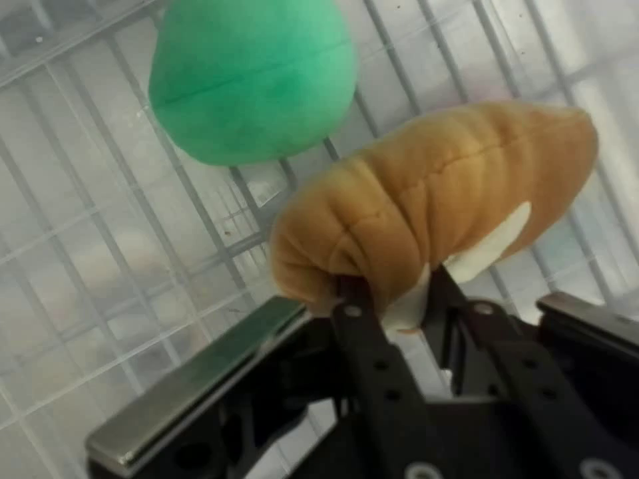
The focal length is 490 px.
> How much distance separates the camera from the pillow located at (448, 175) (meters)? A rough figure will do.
~0.14 m
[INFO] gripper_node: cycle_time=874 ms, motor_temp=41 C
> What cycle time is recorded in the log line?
874 ms
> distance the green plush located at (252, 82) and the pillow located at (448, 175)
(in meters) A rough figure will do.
~0.06 m
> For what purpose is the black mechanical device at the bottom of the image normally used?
It is a gripper, normally used for grasping and holding objects.
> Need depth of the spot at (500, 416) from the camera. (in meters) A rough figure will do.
~0.09 m
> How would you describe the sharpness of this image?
Somewhat soft and slightly blurry
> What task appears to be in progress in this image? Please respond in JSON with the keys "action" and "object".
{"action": "grasping", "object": "brown plush item"}
